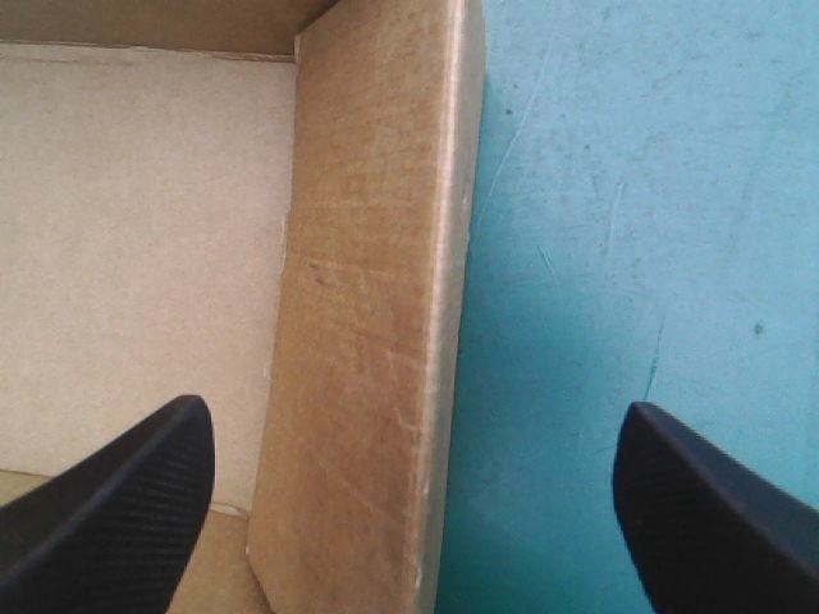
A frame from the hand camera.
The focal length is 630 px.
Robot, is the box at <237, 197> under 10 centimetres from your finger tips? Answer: No.
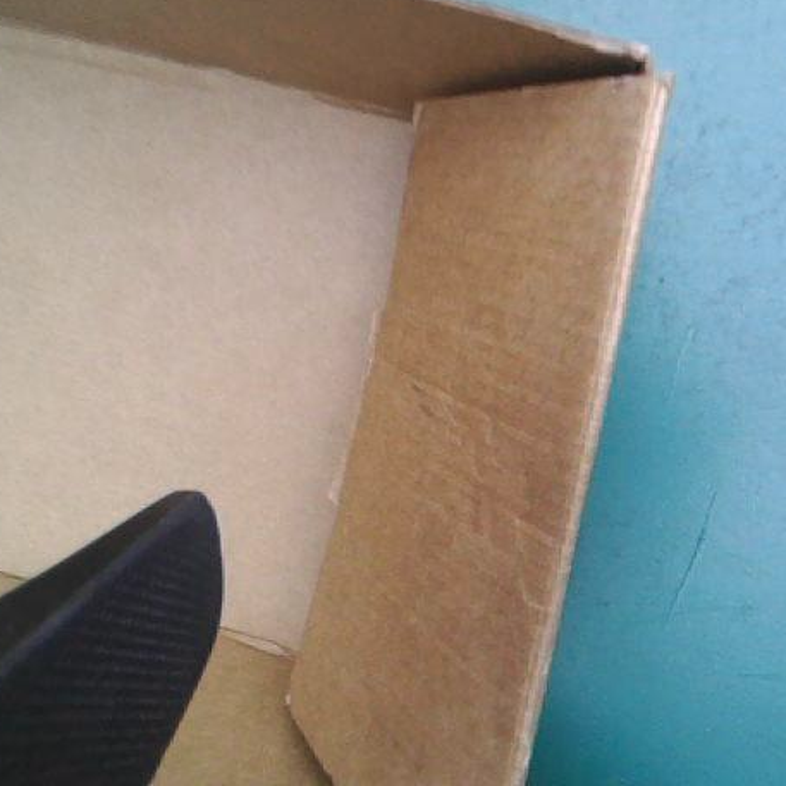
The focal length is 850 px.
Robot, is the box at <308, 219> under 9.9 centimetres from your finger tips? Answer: No.
